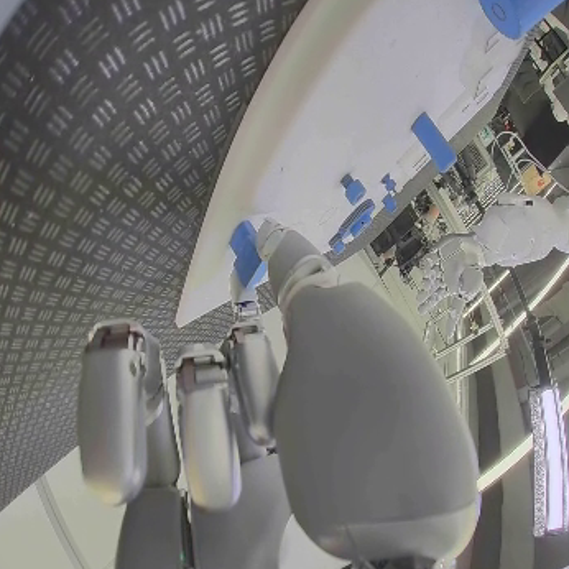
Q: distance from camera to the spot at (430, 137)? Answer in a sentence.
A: The scene depth at the spot at (430, 137) is 13.0 cm.
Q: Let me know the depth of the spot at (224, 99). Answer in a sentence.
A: The picture puts the spot at (224, 99) at a depth of 7.1 cm.
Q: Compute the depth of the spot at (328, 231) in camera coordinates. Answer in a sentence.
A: The estimated depth of the spot at (328, 231) from the camera is 26.8 cm.
